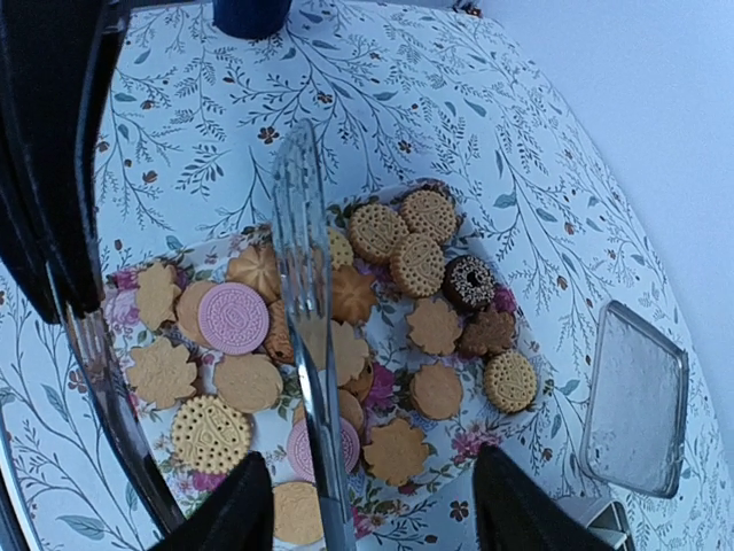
Between saying the navy mug is on the photo's right and saying it is on the photo's left, which is accurate, the first or the second?
the second
Suppose the picture is rotated 360 degrees. Which side of the gripper would the navy mug then be on, right or left?
left
